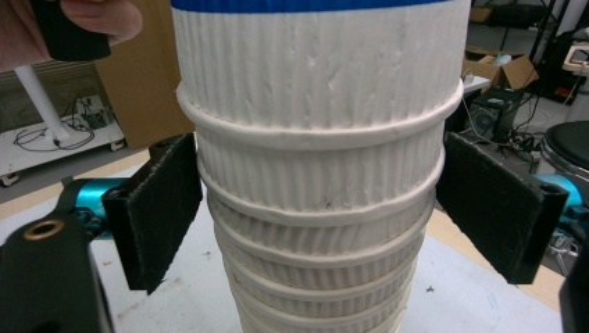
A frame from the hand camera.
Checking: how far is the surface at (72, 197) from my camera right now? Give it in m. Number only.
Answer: 0.079
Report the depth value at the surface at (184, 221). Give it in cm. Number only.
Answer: 9.3
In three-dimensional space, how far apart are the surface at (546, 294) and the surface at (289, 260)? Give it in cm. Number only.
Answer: 41.4
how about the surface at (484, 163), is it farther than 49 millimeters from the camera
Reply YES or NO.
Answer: YES.
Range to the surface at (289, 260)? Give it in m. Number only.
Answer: 0.072
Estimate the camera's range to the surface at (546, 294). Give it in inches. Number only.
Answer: 13.4
